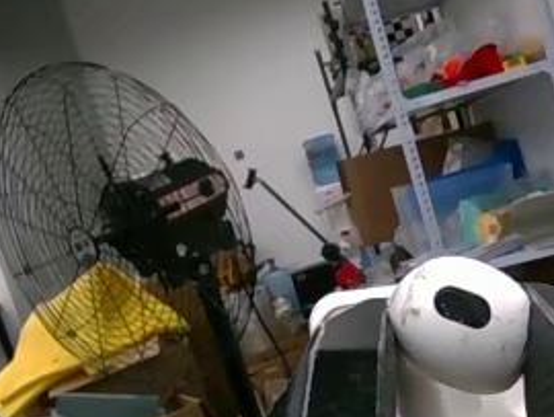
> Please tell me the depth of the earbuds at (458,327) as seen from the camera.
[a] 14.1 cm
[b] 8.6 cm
b
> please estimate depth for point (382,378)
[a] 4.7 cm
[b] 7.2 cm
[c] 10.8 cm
b
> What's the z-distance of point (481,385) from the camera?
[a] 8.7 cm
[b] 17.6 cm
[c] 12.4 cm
a
